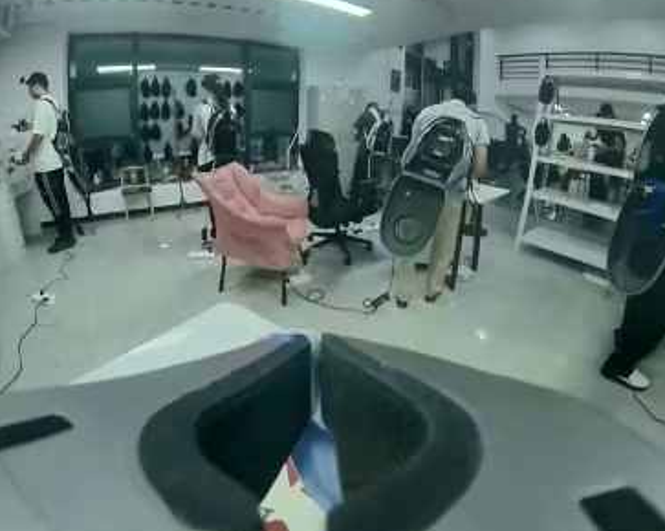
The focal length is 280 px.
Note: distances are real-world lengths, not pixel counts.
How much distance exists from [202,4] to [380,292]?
12.140 ft

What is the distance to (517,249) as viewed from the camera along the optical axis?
8.495 ft

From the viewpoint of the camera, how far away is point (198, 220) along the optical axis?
3.099 metres

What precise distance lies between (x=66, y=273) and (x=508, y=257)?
13.413 ft

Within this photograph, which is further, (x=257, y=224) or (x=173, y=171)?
(x=173, y=171)

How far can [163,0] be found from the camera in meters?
1.946

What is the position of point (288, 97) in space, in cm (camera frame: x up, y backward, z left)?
(267.8, -386.0, 70.4)

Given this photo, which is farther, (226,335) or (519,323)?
(519,323)

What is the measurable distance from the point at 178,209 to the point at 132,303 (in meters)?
2.093

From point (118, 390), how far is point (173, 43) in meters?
4.438

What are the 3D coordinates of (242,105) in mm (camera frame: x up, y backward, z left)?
(2379, -3554, 1364)

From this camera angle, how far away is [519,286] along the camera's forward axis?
2.036m

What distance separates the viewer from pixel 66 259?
2089 millimetres

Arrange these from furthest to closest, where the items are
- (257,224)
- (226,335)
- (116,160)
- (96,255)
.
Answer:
(116,160)
(96,255)
(257,224)
(226,335)

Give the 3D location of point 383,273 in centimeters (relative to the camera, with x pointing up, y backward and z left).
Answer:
(-7.1, -222.8, -41.0)

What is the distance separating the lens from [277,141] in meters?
4.105

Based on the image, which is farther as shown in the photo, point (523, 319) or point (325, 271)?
point (325, 271)

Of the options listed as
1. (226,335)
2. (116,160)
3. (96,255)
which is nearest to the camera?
(226,335)

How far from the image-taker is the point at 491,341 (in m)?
1.563

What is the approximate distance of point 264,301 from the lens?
1871 millimetres

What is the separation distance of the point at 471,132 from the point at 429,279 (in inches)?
39.41

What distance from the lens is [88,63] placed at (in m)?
2.129

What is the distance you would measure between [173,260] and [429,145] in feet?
7.375
